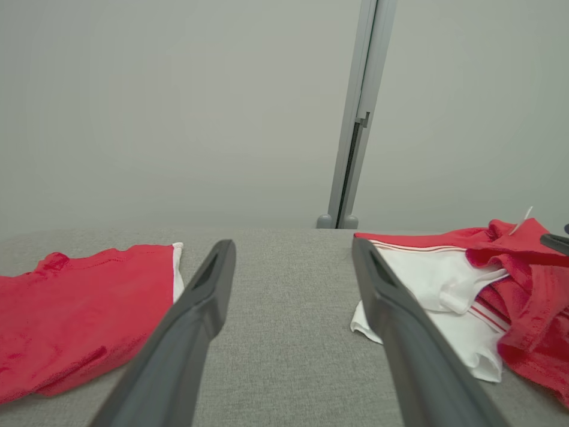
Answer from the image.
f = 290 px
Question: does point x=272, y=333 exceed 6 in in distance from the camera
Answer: Yes

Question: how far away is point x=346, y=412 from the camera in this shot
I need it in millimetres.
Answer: 187

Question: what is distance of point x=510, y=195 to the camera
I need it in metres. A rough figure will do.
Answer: 0.78

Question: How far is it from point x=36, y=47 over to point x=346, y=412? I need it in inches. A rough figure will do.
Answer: 30

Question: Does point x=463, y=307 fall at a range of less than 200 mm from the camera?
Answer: No

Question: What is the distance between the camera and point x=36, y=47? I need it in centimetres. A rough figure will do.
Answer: 56

